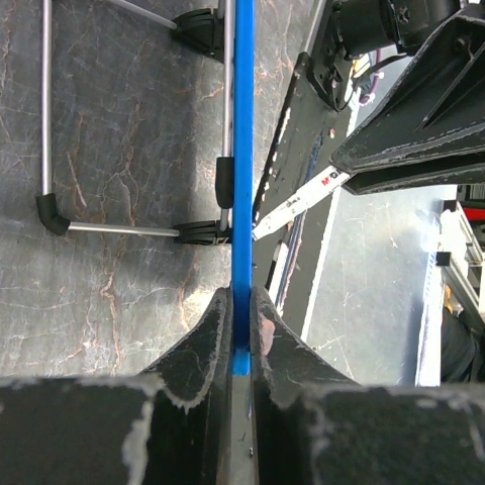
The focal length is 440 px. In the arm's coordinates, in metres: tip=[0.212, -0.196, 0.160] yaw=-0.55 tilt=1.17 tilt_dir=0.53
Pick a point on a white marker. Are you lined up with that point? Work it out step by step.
White marker: at (330, 179)
Where the gripper would land if lowered straight down: (43, 288)
Offset right in the picture ≈ 0.059 m
Offset up in the picture ≈ 0.050 m
Picture right, in the arm's axes = (cos(yaw), sin(yaw)) = (cos(-0.55), sin(-0.55)) = (0.853, -0.523)
Picture up, in the arm's axes = (-sin(yaw), cos(yaw)) = (0.523, 0.853)
Move = offset right × picture right + offset up × picture up = 0.059 × (0.853, -0.523) + 0.050 × (0.523, 0.853) = (0.076, 0.012) m
Goal = tip + move = (0.212, -0.196) + (0.076, 0.012) = (0.288, -0.184) m
Length of the move = √(0.076² + 0.012²) = 0.077 m
Lined up (within 0.02 m)? 0.077 ≥ 0.02, so no
